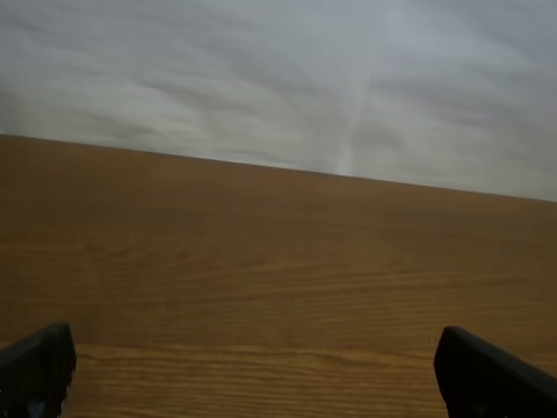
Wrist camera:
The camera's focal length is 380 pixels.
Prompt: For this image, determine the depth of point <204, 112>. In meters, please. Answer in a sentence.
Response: From the viewpoint of this photo, point <204, 112> is 0.591 meters away.

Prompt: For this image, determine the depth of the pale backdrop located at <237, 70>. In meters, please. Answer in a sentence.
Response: From the viewpoint of this photo, the pale backdrop located at <237, 70> is 0.566 meters away.

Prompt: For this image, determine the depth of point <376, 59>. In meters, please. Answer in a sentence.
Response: From the viewpoint of this photo, point <376, 59> is 0.593 meters away.

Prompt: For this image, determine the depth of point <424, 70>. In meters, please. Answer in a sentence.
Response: From the viewpoint of this photo, point <424, 70> is 0.614 meters away.

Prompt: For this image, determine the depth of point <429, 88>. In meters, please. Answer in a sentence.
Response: From the viewpoint of this photo, point <429, 88> is 0.633 meters away.

